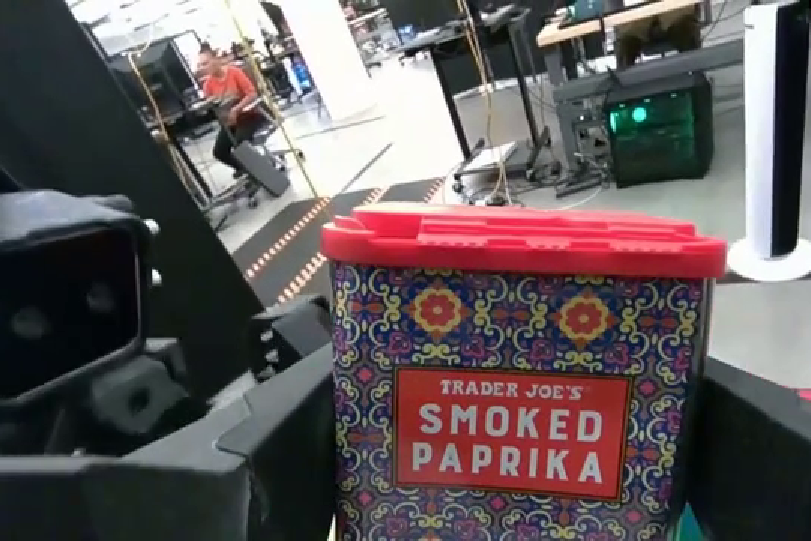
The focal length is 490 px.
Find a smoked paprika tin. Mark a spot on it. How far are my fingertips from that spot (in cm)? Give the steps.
Where the fingertips would meet: at (504, 356), depth ~ 10.9 cm
Smoked paprika tin: at (523, 374), depth ~ 7.9 cm
Ahead = object depth - fingertip depth = 7.9 - 10.9 = -3.0 cm
Right of the fingertips ~ 0.0 cm
Down from the fingertips ~ -0.2 cm
Total distance = sqrt(ahead**2 + right**2 + down**2) = sqrt((-3.0)**2 + 0.0**2 + (-0.2)**2) = 3.0 cm
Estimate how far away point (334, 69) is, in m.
4.502
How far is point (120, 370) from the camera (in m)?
0.155
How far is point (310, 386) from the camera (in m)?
0.079
